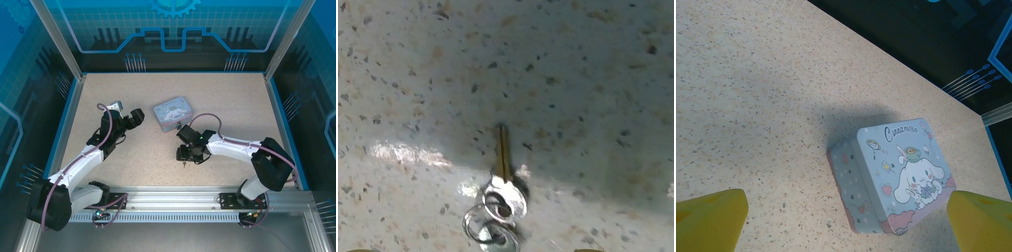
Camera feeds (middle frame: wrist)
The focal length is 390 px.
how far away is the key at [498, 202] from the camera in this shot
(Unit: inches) Roughly 4.7 inches from the viewpoint.
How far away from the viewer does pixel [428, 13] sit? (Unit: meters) Maybe 0.105 meters.
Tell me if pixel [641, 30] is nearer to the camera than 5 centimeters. no
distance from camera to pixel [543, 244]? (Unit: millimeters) I'd say 121 millimeters.
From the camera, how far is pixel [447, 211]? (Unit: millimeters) Somewhere near 124 millimeters.
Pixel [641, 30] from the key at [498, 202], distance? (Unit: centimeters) Somewhere around 6.2 centimeters.
